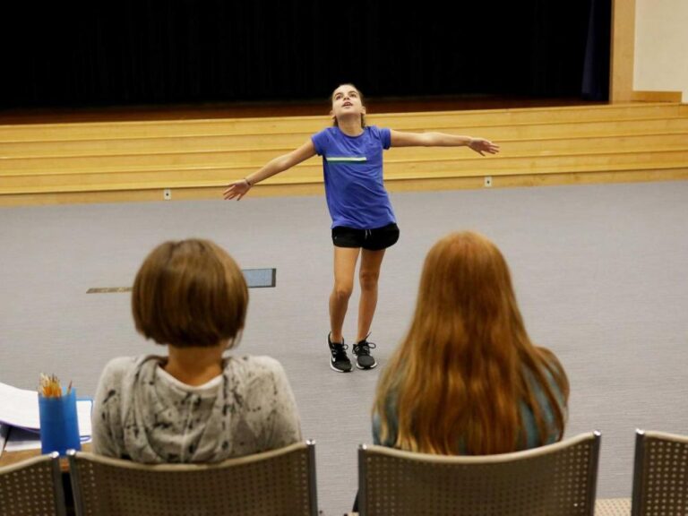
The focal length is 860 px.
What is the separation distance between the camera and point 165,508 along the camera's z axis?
1.58 m

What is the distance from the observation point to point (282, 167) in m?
3.84

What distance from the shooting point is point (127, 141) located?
9102mm

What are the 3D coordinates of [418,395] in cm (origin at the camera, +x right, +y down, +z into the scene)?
(15, 28, 171)

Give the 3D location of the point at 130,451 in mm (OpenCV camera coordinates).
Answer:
(-407, 369, 1628)

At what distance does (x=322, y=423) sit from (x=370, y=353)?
79 centimetres

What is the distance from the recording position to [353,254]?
3.80 metres

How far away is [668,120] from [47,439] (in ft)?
29.7

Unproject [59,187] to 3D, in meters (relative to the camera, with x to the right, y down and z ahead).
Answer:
(-2.89, -0.71, 8.68)

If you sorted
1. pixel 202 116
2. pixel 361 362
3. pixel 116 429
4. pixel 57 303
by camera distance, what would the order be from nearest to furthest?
pixel 116 429, pixel 361 362, pixel 57 303, pixel 202 116

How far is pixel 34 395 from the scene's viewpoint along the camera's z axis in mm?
2359

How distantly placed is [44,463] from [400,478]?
65cm

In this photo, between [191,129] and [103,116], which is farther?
[103,116]

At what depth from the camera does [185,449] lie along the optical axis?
5.29 feet

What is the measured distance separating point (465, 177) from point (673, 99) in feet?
11.0

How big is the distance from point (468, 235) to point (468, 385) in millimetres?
307

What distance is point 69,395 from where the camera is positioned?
6.18 ft

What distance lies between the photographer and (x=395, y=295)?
5.18m

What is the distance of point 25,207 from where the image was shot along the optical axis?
850 cm

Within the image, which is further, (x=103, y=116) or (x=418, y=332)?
(x=103, y=116)

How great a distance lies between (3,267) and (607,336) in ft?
13.7

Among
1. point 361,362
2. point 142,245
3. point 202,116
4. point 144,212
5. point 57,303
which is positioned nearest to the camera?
point 361,362

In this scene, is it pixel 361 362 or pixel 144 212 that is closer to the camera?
pixel 361 362
